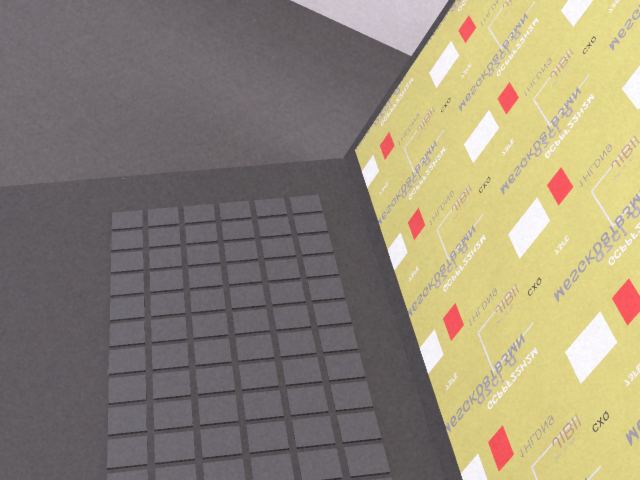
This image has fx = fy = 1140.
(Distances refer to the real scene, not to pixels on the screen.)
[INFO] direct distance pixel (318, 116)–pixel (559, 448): 37 centimeters
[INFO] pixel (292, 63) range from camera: 78 centimeters
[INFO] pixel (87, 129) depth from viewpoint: 71 centimeters
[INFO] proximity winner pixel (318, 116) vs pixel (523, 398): Pixel (523, 398)
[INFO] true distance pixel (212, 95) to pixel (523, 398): 38 centimeters
